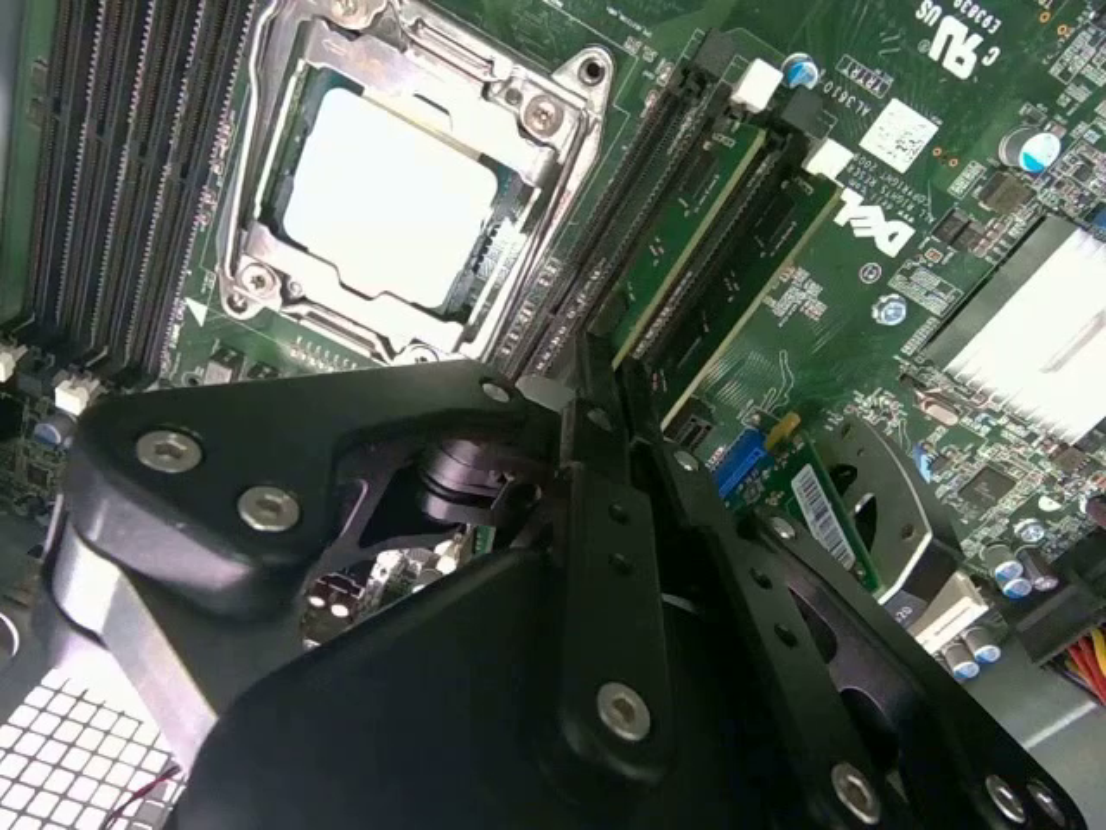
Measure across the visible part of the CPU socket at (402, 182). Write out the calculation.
True span ≈ 7.8 cm
Edges: (237, 142), (561, 222)
Span in the image = √((561 - 237)² + (222 - 142)²) = 334 px
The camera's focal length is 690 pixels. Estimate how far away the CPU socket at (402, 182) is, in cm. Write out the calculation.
Distance = focal length · true span / span in the image = 690 · 7.8 / 334 = 16.1 cm
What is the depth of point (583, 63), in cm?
14.9
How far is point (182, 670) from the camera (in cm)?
6.5
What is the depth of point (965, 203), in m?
0.16
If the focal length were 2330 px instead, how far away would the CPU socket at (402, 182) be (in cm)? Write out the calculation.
Distance = focal length · true span / span in the image = 2330 · 7.8 / 334 = 54.4 cm
